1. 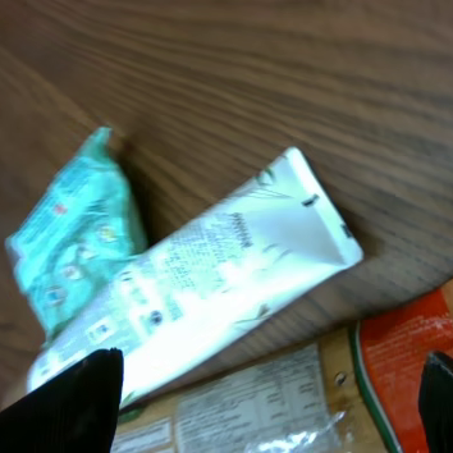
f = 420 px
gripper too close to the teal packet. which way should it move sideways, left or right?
right
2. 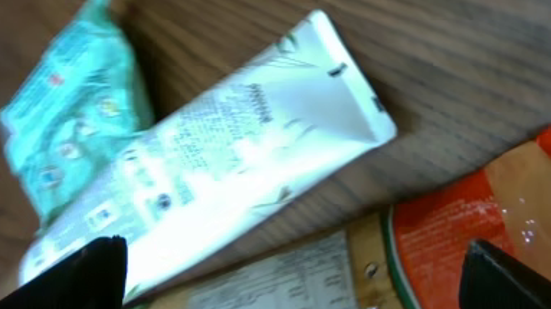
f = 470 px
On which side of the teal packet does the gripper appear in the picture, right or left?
right
